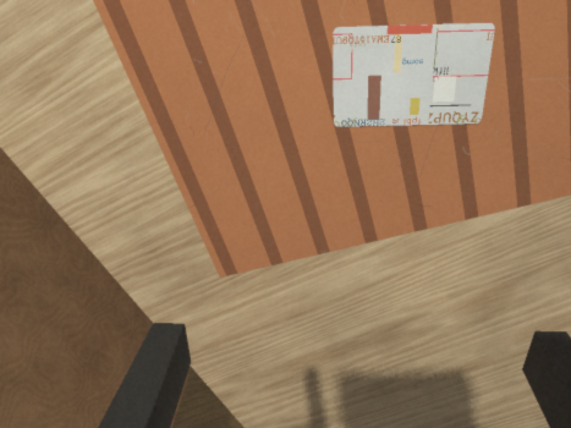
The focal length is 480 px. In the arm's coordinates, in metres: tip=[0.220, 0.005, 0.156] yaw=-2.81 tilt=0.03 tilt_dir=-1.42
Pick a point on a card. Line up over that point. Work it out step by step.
Card: at (411, 73)
Spot straight below the gripper: (335, 120)
Offset right in the image ≈ 0.041 m
Offset up in the image ≈ 0.027 m
Image right, in the arm's axes = (cos(yaw), sin(yaw)) = (cos(-2.81), sin(-2.81)) = (-0.946, -0.326)
Image up, in the arm's axes = (-sin(yaw), cos(yaw)) = (0.326, -0.946)
Move = offset right · image right + offset up · image up = 0.041 · (-0.946, -0.326) + 0.027 · (0.326, -0.946) = (-0.030, -0.039) m
Goal = tip + move = (0.220, 0.005) + (-0.030, -0.039) = (0.190, -0.034) m
Length of the move = √((-0.030)² + (-0.039)²) = 0.049 m
Lined up before moving (within 0.02 m)? 0.049 ≥ 0.02, so no
